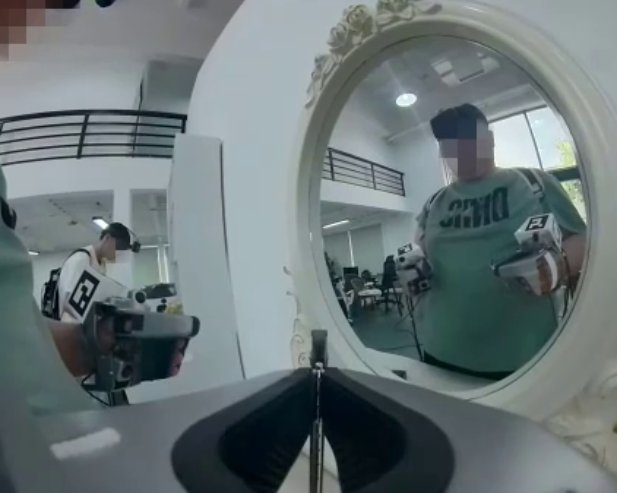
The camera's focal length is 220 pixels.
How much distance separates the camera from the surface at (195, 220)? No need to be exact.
102 cm.

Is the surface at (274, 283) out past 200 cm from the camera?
No.

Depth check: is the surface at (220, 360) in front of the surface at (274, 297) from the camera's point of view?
No.

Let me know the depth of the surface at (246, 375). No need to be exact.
106 cm.

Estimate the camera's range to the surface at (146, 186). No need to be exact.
253 cm.

